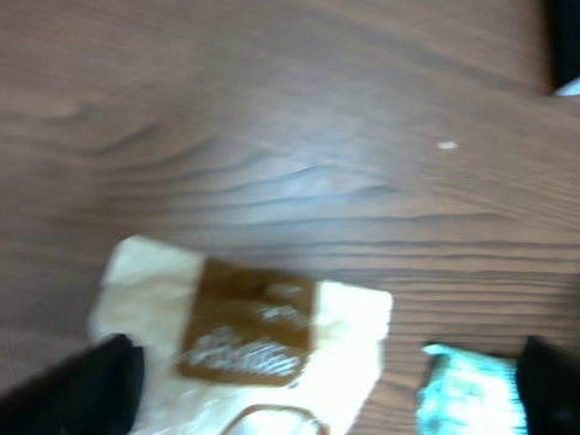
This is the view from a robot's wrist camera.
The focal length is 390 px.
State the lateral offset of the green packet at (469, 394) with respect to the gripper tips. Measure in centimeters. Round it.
10 centimeters to the right.
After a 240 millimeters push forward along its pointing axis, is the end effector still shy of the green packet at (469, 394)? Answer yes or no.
No.
